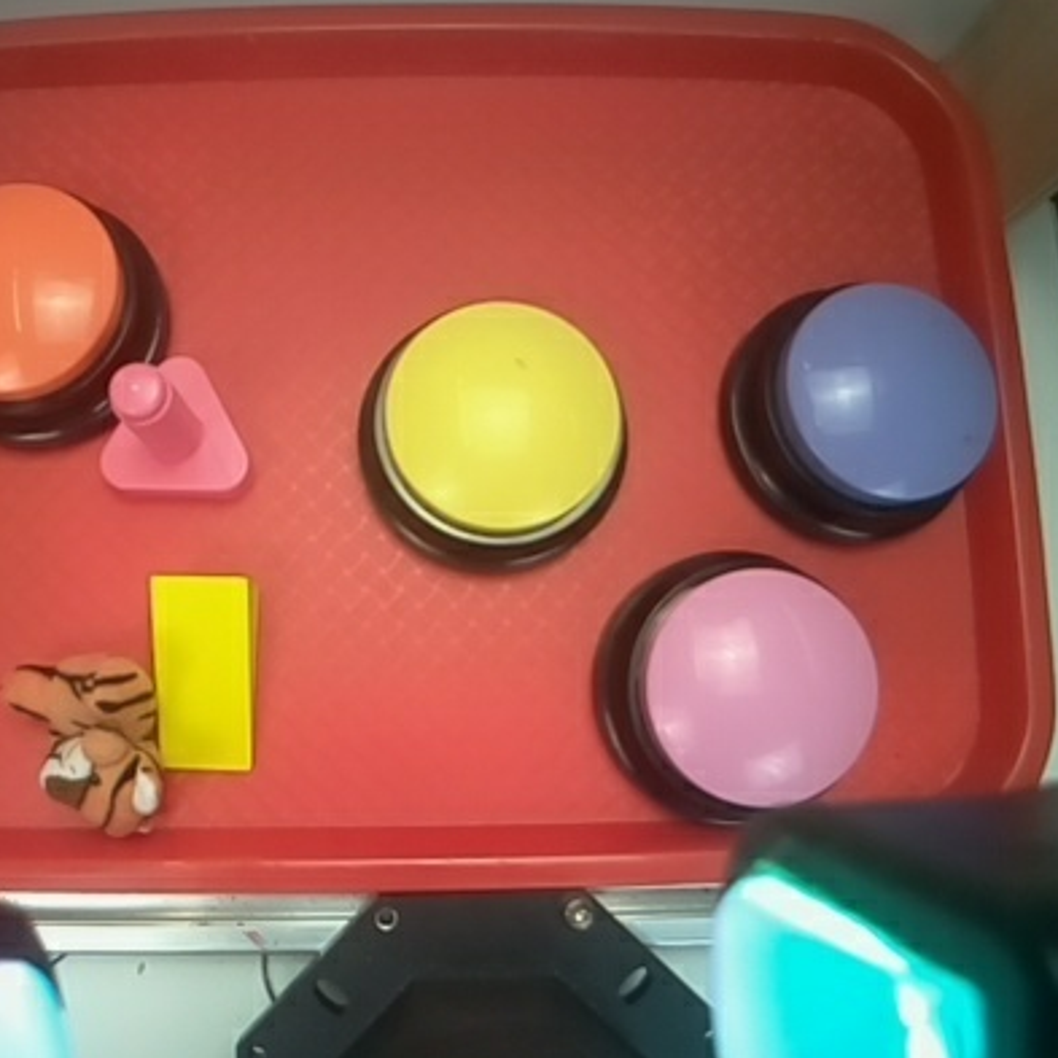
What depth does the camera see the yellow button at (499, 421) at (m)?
About 0.264 m.
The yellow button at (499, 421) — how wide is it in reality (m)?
About 0.074 m.
